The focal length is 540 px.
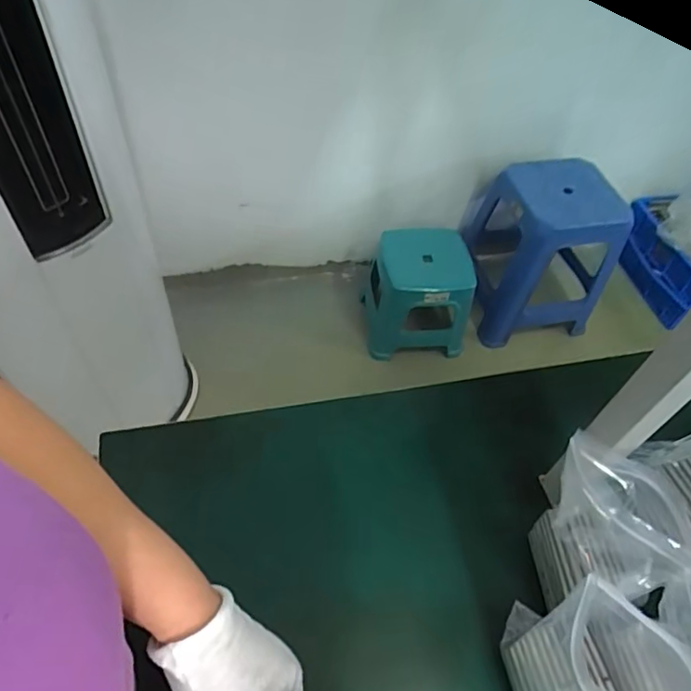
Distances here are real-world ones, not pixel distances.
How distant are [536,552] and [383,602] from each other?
0.149 meters

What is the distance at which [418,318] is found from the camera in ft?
4.499

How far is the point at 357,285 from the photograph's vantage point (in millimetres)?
1545

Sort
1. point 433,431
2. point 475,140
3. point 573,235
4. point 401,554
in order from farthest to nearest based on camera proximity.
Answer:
point 475,140 > point 573,235 > point 433,431 > point 401,554

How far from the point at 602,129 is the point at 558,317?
1.550 ft

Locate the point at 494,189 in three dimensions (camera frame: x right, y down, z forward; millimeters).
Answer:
(367, -385, 1320)

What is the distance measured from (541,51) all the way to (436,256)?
0.467 m

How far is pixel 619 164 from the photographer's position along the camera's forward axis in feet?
4.598

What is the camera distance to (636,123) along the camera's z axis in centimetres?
129.1

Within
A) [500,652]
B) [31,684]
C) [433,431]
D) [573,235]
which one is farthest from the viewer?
[573,235]

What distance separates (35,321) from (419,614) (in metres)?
0.819

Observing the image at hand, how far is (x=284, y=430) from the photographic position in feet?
1.860

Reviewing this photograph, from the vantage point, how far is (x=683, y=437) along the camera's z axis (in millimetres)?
517

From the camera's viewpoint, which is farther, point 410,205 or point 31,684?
point 410,205

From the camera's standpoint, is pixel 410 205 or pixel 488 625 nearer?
pixel 488 625

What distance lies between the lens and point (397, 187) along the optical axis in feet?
4.937

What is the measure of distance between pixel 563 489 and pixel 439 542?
0.440 feet

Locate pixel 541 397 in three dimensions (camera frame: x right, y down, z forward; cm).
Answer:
(21.1, 5.7, 57.9)

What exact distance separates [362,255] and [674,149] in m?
0.848

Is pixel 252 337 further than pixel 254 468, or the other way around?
pixel 252 337

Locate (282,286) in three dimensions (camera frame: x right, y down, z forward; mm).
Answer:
(-187, -176, 1598)

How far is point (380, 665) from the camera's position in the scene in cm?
44.7

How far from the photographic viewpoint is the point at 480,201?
1.370 m
